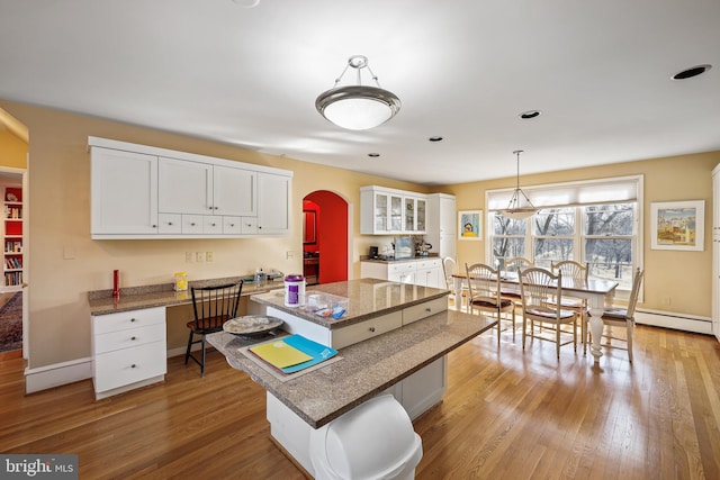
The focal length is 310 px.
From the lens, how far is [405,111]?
278cm

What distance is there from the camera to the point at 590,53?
6.17 feet

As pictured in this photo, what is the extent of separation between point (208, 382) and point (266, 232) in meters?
1.69

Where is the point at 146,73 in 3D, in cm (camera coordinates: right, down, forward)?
(-144, -113, 212)

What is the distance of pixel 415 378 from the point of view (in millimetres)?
2270

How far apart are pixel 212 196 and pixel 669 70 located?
154 inches

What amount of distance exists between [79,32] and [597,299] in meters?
4.69

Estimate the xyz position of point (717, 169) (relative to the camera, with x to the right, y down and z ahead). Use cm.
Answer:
(425, -84, 372)

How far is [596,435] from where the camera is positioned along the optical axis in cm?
214

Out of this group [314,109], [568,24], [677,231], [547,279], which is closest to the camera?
[568,24]

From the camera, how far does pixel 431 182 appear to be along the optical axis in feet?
21.6

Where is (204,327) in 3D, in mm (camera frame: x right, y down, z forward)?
(-1489, 838, 2988)

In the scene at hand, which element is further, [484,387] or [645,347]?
[645,347]

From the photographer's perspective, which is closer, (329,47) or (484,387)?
(329,47)

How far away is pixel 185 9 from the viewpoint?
1.52m

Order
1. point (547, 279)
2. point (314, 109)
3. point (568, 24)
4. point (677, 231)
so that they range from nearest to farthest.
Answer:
point (568, 24) < point (314, 109) < point (547, 279) < point (677, 231)

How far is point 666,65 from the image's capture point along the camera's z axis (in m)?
2.02

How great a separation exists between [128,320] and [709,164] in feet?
22.5

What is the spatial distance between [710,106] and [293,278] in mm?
3726

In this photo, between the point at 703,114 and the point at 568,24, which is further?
the point at 703,114

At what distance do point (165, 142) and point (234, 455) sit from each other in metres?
3.03

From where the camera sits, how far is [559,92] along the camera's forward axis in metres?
2.40

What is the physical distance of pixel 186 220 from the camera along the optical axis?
10.4ft
